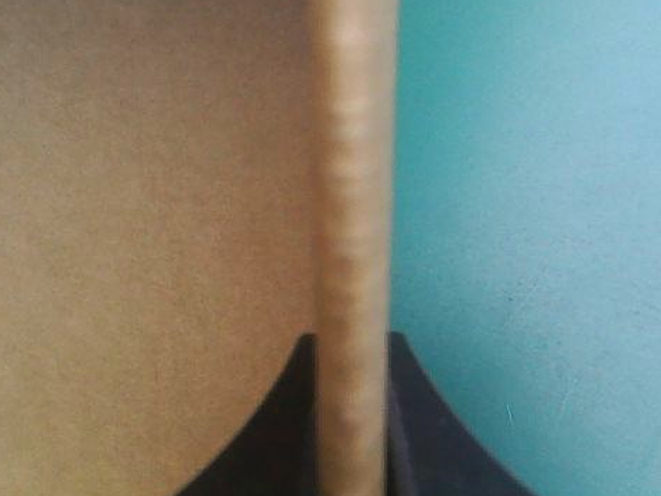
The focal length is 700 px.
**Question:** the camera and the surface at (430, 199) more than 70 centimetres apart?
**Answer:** no

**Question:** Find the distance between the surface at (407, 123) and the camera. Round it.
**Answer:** approx. 41 centimetres

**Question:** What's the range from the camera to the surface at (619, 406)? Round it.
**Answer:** approx. 34 centimetres

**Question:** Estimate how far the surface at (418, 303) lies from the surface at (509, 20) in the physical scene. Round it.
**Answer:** approx. 18 centimetres

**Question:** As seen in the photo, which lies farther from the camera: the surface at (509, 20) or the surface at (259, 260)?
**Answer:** the surface at (509, 20)

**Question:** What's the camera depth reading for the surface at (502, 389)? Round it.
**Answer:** approx. 35 centimetres

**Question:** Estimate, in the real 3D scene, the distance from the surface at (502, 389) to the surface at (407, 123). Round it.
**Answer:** approx. 16 centimetres

